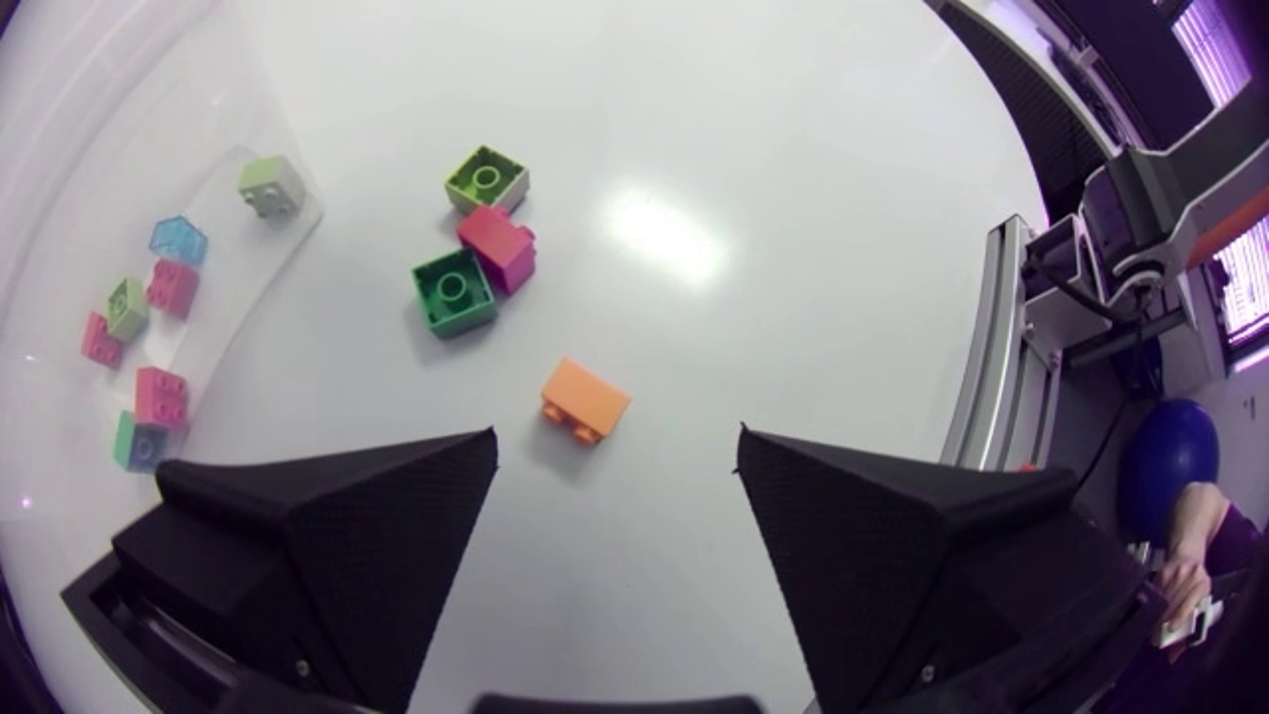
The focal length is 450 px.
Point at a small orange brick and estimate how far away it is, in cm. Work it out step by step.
Position in the image: (585, 399)
Edges: (548, 381), (614, 425)
Size in the image = sqrt((614 - 548)**2 + (425 - 381)**2) = 79 px
True size ~ 3.1 cm
Distance = focal length * true size / size in the image = 450 * 3.1 / 79 = 17.7 cm
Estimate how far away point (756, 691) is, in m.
0.17
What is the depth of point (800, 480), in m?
0.08
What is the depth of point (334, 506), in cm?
4.7
